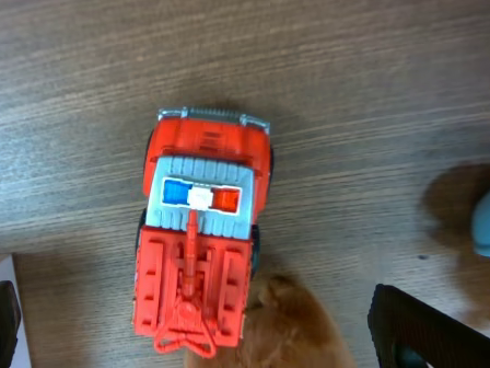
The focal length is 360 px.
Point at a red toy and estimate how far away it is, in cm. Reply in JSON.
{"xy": [208, 164], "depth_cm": 13.6}
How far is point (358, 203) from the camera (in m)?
0.20
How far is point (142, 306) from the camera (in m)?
0.14
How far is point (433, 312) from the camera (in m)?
0.07
